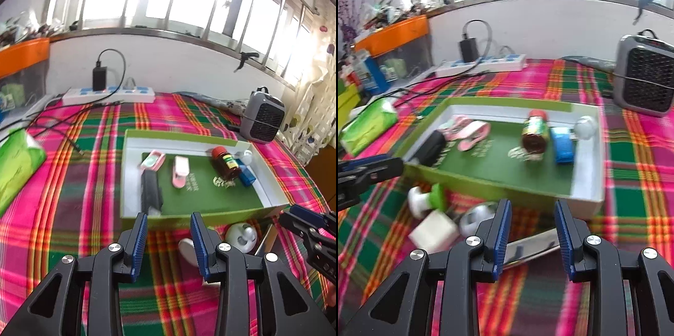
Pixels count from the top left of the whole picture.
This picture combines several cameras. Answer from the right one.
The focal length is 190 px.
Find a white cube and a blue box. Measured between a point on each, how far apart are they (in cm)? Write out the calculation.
White cube: at (434, 232), depth ≈ 14.5 cm
Blue box: at (562, 144), depth ≈ 21.6 cm
Gap across the image ≈ 14.8 cm
Depth gap = 21.6 - 14.5 = 7.1 cm
Distance = √(gap across the image² + depth gap²) = √(14.8² + 7.1²) = 16.4 cm
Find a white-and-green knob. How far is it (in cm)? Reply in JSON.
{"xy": [425, 201], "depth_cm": 16.3}
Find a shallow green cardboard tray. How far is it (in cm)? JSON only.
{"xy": [502, 189], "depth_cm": 16.2}
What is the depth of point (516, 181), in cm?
20.3
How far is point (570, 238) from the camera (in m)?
0.08
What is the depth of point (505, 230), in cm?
9.3
